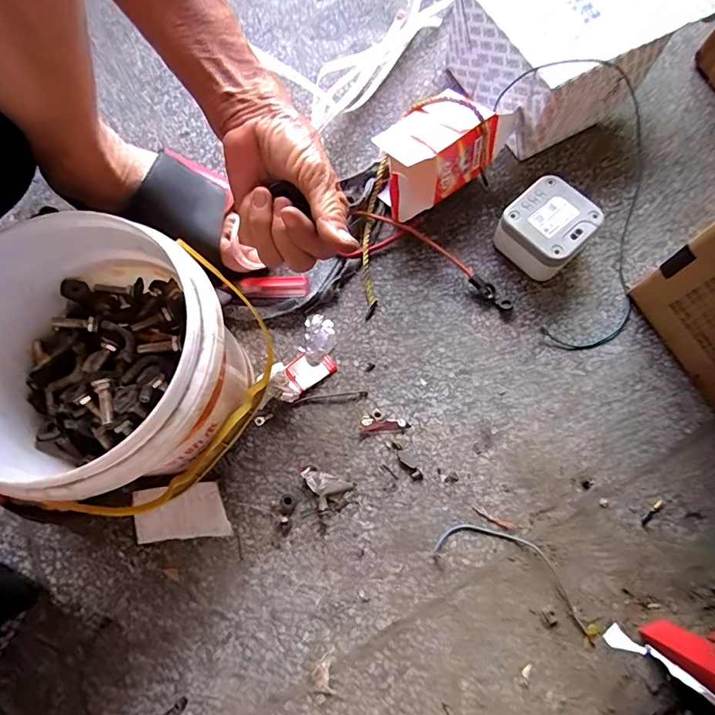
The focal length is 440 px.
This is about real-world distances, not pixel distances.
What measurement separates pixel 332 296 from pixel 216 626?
0.303 m

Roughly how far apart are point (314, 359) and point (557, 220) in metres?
0.254

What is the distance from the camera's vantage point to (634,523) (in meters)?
0.362

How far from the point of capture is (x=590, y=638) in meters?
0.339

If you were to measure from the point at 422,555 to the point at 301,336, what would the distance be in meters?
0.222

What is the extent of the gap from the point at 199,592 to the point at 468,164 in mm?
452

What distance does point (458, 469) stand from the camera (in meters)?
0.382

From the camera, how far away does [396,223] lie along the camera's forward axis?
0.433 m

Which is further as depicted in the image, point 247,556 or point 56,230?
point 247,556

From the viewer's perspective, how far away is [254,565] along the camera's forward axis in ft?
1.207

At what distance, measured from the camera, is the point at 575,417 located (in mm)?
389

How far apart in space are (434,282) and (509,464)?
18.3 centimetres

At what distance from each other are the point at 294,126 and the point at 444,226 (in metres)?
0.205

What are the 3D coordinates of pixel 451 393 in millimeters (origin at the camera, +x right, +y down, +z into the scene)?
(86, 33, 401)

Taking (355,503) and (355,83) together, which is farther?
(355,83)

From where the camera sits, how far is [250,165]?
301 mm

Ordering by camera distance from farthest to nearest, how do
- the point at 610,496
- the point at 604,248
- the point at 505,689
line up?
the point at 604,248 → the point at 610,496 → the point at 505,689

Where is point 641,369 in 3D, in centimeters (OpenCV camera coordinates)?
(26.0, 1.1, 39.9)

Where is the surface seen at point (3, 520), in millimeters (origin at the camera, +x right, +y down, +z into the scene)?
(-314, 145, 389)

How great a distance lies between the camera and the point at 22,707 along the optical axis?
350 mm

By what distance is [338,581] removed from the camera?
362mm

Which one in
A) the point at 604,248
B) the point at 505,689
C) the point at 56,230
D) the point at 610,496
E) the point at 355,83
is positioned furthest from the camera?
the point at 355,83

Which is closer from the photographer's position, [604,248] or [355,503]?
[355,503]
